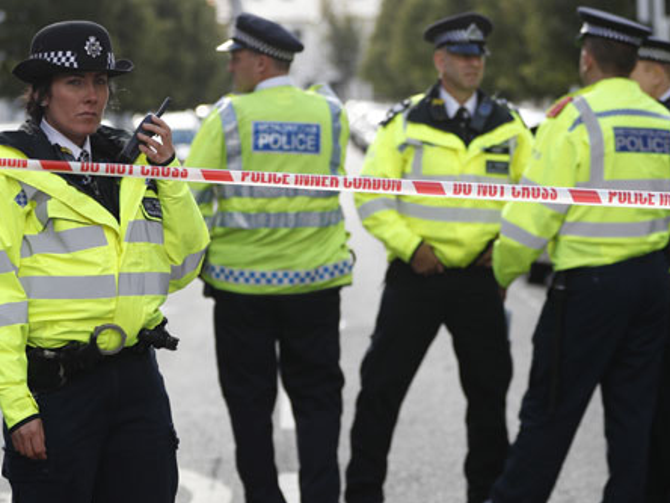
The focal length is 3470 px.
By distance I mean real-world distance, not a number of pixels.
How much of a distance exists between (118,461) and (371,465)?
17.5 feet

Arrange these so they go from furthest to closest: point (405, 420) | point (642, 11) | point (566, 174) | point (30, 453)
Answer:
1. point (642, 11)
2. point (405, 420)
3. point (566, 174)
4. point (30, 453)

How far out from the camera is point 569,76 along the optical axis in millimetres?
75991

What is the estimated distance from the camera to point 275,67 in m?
13.0

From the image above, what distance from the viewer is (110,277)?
8501 mm

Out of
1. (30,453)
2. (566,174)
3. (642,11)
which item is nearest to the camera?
(30,453)

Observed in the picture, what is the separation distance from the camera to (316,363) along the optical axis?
1297cm

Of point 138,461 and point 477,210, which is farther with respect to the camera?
point 477,210

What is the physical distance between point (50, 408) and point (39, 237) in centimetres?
42

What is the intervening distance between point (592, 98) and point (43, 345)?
13.2 feet

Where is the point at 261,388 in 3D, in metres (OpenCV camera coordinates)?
(-0.27, 0.51, 12.93)

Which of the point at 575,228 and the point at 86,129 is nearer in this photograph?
the point at 86,129

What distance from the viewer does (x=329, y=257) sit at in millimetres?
12961

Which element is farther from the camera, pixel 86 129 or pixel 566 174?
pixel 566 174

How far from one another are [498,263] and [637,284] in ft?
1.80

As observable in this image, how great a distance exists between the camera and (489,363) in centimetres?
1357

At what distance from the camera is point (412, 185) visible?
1085 centimetres

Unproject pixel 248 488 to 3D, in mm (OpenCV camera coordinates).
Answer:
(-319, 872, 12774)

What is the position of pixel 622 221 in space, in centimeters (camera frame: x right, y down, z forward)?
(100, -10, 1204)

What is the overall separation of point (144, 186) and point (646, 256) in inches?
151

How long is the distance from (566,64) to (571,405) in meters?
61.4

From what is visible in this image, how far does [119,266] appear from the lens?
28.1 feet

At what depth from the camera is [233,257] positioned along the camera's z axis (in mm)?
12813
